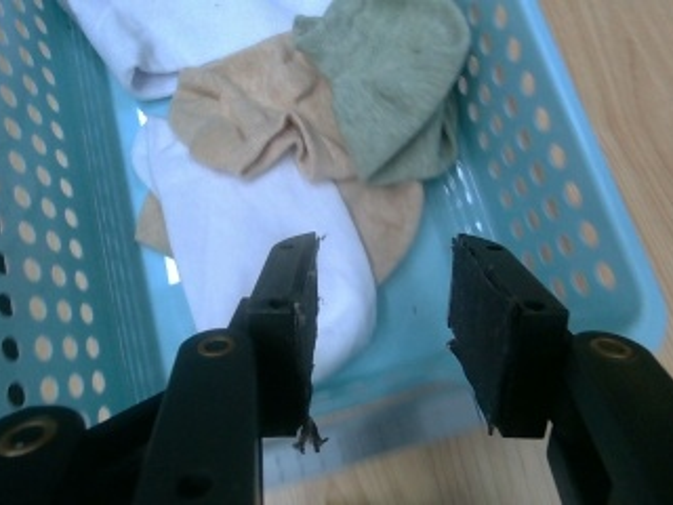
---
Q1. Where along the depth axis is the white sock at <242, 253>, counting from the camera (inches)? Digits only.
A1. 7.9

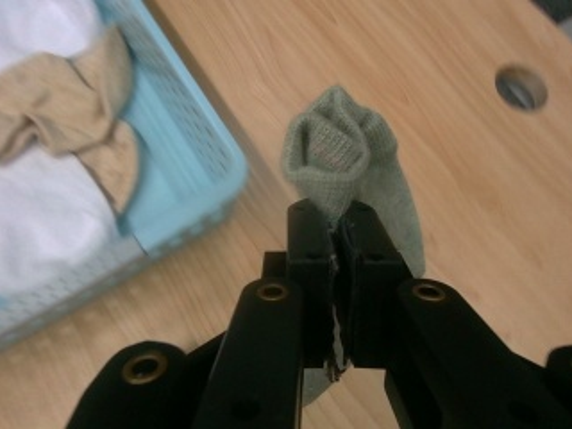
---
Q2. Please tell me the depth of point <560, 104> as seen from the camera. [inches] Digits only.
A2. 13.4

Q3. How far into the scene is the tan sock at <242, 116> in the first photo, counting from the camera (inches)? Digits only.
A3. 8.5

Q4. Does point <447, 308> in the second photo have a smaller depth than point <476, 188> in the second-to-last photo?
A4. yes

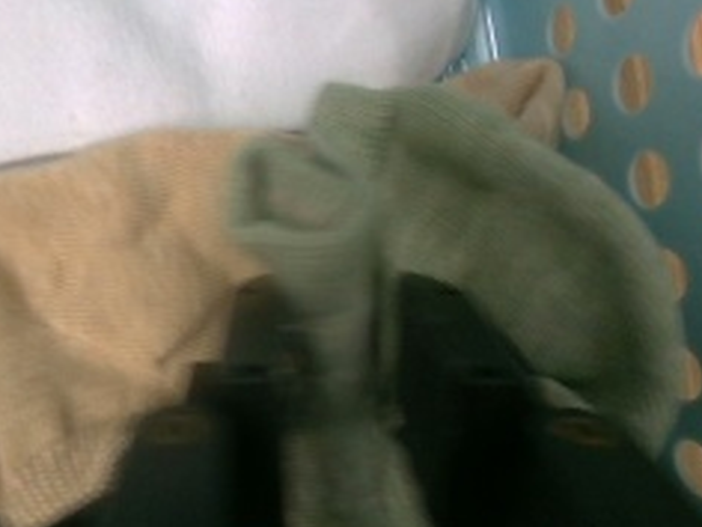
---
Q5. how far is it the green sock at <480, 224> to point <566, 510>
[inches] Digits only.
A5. 1.7

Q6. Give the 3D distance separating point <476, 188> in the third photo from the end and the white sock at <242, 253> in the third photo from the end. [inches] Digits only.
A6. 4.7

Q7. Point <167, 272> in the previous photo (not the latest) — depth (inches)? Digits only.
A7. 10.2

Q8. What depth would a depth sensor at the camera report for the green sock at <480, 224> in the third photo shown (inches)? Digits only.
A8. 3.8

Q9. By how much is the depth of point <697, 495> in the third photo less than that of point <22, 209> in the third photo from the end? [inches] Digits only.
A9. 3.1

